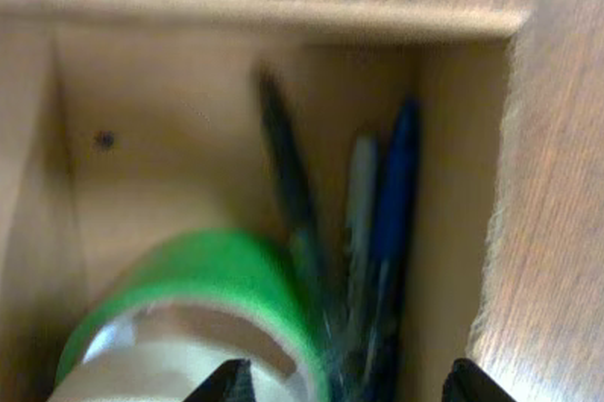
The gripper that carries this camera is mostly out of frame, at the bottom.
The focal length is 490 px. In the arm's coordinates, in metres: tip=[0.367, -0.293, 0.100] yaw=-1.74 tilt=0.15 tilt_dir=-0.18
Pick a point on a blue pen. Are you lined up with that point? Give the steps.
Blue pen: at (398, 179)
Spot straight below the gripper: (356, 219)
Gap right in the picture ≈ 0.015 m
Gap up in the picture ≈ 0.017 m
Picture right, in the arm's axes = (cos(yaw), sin(yaw)) = (cos(-1.74), sin(-1.74)) = (-0.168, -0.986)
Picture up, in the arm's axes = (-sin(yaw), cos(yaw)) = (0.986, -0.168)
Move = gap right · picture right + gap up · picture up = 0.015 · (-0.168, -0.986) + 0.017 · (0.986, -0.168) = (0.014, -0.018) m
Goal = tip + move = (0.367, -0.293) + (0.014, -0.018) = (0.381, -0.311) m
Distance to move = √(0.014² + (-0.018)²) = 0.023 m
Lined up (within 0.02 m)? 0.023 ≥ 0.02, so no
